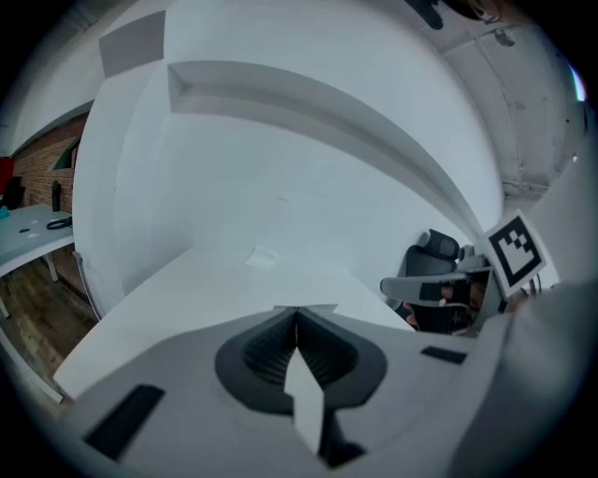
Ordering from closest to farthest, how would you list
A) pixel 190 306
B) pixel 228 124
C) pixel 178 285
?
1. pixel 190 306
2. pixel 178 285
3. pixel 228 124

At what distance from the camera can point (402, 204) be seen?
2.298 ft

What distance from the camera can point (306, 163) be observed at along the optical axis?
537 millimetres

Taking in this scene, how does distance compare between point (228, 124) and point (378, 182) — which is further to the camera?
point (378, 182)

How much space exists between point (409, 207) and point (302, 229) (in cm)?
68.5

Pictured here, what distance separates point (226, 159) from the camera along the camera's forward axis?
0.46 m

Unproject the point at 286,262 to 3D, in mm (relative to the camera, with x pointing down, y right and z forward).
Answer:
(109, -59, 627)

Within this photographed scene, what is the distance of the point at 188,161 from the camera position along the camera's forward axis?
42.9cm

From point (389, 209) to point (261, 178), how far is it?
665mm

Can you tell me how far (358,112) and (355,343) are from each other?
0.71 m

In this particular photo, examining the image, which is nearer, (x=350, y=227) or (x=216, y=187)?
(x=216, y=187)

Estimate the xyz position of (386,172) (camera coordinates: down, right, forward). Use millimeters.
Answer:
(-347, 451, 625)

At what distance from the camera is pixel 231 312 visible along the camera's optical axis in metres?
0.29

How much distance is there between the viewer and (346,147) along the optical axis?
1.806 ft

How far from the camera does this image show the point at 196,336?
48 mm

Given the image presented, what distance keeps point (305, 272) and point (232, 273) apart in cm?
30.1

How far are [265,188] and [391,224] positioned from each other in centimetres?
69.4

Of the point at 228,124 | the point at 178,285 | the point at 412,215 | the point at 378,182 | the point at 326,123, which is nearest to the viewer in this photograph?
the point at 178,285

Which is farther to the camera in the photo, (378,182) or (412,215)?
(412,215)

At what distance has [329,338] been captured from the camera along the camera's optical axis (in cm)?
6.3

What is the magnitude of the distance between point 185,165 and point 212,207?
0.686ft

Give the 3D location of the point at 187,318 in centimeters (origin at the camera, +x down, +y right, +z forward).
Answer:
(16.7, -23.3, 22.4)

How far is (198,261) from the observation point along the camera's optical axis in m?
0.44
